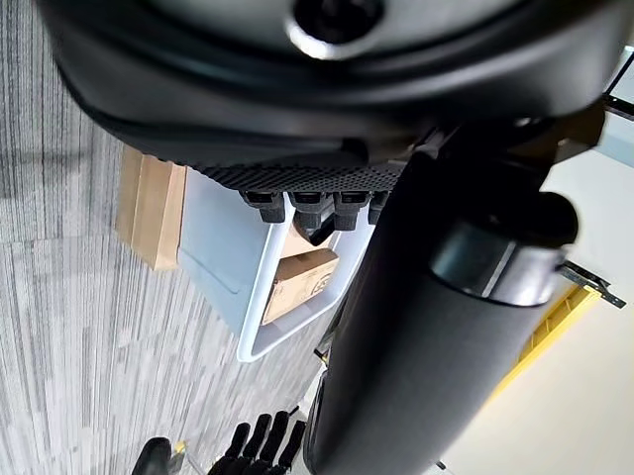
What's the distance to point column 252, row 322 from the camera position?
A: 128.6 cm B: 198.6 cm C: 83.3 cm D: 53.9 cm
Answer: D
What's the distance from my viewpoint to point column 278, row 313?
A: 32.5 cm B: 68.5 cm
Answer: B
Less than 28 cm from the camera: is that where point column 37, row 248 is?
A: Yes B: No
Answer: B
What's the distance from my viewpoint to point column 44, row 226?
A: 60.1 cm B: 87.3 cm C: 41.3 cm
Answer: A
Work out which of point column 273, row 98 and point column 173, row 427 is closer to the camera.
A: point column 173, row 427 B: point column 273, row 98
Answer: B
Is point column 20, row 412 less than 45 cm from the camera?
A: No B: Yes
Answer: A
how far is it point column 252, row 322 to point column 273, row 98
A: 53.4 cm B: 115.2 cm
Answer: A
